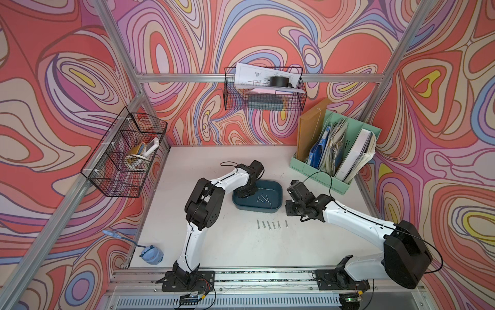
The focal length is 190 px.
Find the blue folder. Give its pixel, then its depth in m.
(315, 155), 0.994 m
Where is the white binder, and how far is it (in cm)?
(361, 142), 87.3 cm
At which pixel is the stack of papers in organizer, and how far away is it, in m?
(337, 128), 0.950 m
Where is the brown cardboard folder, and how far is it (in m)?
(309, 124), 0.886 m
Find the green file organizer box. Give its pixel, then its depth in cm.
(335, 150), 91.0 cm
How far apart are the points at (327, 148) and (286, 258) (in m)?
0.551
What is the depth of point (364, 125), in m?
0.945
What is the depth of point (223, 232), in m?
0.884
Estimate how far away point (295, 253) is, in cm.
82.2
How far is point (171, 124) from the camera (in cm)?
113.5
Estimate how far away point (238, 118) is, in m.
1.112
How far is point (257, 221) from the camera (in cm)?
91.2
